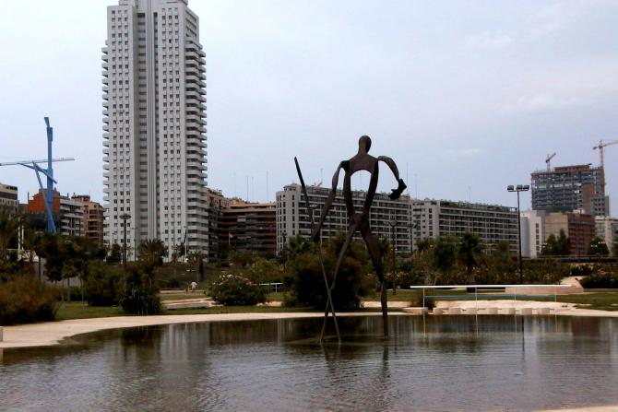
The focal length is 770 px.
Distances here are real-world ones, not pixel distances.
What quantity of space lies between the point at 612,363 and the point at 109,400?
27.5 feet

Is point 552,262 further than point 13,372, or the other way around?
point 552,262

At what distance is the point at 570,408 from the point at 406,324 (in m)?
14.9

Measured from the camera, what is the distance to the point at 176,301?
43344mm

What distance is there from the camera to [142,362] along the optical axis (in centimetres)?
1450

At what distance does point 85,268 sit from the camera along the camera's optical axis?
50.8m

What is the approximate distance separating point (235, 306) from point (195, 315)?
26.2ft

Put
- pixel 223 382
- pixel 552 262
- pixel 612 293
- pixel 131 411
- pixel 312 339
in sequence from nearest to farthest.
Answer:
pixel 131 411 < pixel 223 382 < pixel 312 339 < pixel 612 293 < pixel 552 262

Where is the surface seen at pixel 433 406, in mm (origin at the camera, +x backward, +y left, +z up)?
(-9430, -1519, -2451)

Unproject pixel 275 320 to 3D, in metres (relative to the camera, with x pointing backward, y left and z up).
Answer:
(-27.28, 1.19, -4.05)

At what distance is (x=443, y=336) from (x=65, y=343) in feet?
30.5

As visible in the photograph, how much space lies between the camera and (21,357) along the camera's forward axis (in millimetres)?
15523

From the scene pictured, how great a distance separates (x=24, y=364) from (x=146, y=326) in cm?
1023

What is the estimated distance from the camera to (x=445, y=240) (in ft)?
212

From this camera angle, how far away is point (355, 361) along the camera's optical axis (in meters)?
14.0

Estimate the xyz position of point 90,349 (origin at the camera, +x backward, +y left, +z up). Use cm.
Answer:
(-1703, 483, -318)

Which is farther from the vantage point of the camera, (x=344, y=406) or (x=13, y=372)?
(x=13, y=372)

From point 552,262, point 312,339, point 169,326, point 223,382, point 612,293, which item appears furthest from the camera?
point 552,262

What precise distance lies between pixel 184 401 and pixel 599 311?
22938 mm

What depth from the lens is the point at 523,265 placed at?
61375mm

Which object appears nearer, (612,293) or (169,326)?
(169,326)

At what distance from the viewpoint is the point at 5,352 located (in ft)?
53.7

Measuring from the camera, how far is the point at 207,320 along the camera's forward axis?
90.3ft
